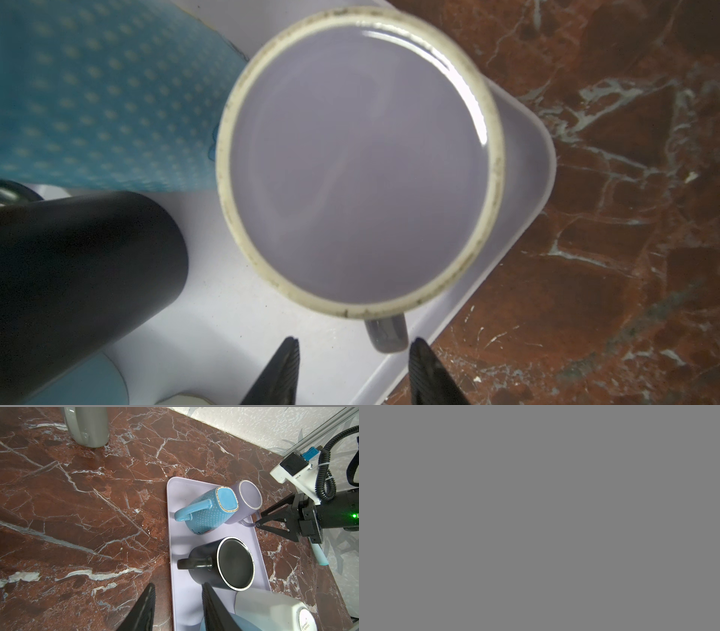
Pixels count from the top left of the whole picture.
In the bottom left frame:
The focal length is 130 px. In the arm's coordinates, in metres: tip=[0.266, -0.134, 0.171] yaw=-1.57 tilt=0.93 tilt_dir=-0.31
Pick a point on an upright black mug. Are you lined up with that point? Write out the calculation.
Upright black mug: at (233, 562)
Spot straight below the gripper: (143, 582)
Gap right in the image ≈ 0.126 m
Gap up in the image ≈ 0.029 m
Image right, in the arm's axes = (cos(yaw), sin(yaw)) = (cos(-1.57), sin(-1.57)) = (0.001, -1.000)
Image up, in the arm's axes = (-sin(yaw), cos(yaw)) = (1.000, 0.001)
Move = gap right · image right + gap up · image up = 0.126 · (0.001, -1.000) + 0.029 · (1.000, 0.001) = (0.029, -0.126) m
Goal = tip + move = (0.266, -0.134) + (0.029, -0.126) = (0.295, -0.260) m
Length of the move = √(0.029² + (-0.126)²) = 0.129 m
Lined up (within 0.02 m)? 0.129 ≥ 0.02, so no
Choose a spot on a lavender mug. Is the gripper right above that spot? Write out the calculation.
Lavender mug: at (250, 494)
Spot straight below the gripper: (143, 582)
Gap right in the image ≈ 0.218 m
Gap up in the image ≈ 0.177 m
Image right, in the arm's axes = (cos(yaw), sin(yaw)) = (cos(-1.57), sin(-1.57)) = (0.001, -1.000)
Image up, in the arm's axes = (-sin(yaw), cos(yaw)) = (1.000, 0.001)
Move = gap right · image right + gap up · image up = 0.218 · (0.001, -1.000) + 0.177 · (1.000, 0.001) = (0.177, -0.218) m
Goal = tip + move = (0.266, -0.134) + (0.177, -0.218) = (0.443, -0.352) m
Length of the move = √(0.177² + (-0.218)²) = 0.281 m
Lined up (within 0.02 m)? 0.281 ≥ 0.02, so no
